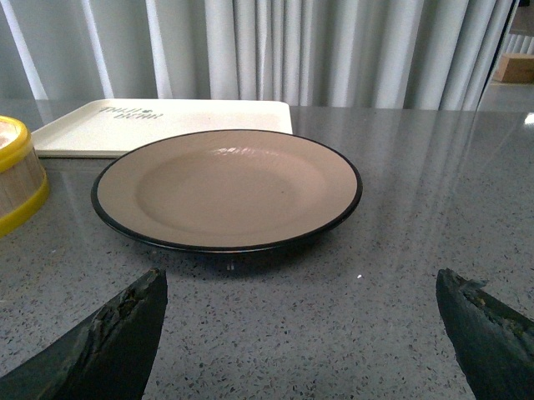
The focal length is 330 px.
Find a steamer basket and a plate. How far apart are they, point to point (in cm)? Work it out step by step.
Steamer basket: at (25, 189), depth ≈ 31.0 cm
Plate: at (236, 191), depth ≈ 32.6 cm
Difference across the image ≈ 19.8 cm
Depth difference = 32.6 - 31.0 = 1.6 cm
Straight-line distance = √(difference across the image² + depth difference²) = √(19.8² + 1.6²) = 19.9 cm
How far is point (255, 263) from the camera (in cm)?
25.9
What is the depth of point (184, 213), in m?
0.295
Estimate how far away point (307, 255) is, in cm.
26.9
